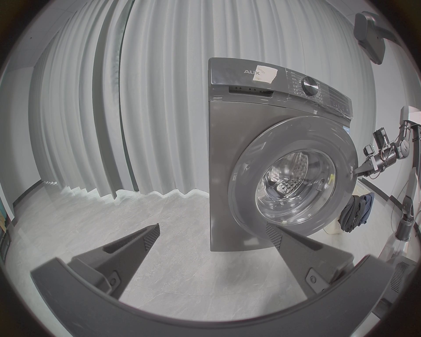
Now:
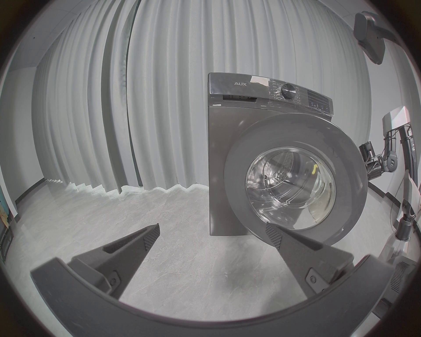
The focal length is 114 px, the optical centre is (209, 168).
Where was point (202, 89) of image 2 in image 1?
[202, 86]
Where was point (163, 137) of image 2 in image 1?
[159, 139]
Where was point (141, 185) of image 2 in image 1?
[136, 189]
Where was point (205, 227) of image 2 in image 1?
[205, 241]
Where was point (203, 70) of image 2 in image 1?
[203, 63]
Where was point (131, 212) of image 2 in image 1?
[125, 221]
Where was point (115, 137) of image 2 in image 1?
[107, 139]
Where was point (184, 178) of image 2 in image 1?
[182, 183]
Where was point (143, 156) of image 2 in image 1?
[137, 160]
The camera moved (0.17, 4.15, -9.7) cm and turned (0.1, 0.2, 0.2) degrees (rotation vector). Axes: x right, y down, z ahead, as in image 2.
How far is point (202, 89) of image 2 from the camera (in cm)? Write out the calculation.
Match in image 1: (202, 86)
Lens distortion: too large to triangulate
Depth ~ 78.1 cm
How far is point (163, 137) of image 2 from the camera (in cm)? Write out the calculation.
Match in image 1: (159, 139)
Lens distortion: too large to triangulate
Depth ~ 96.3 cm
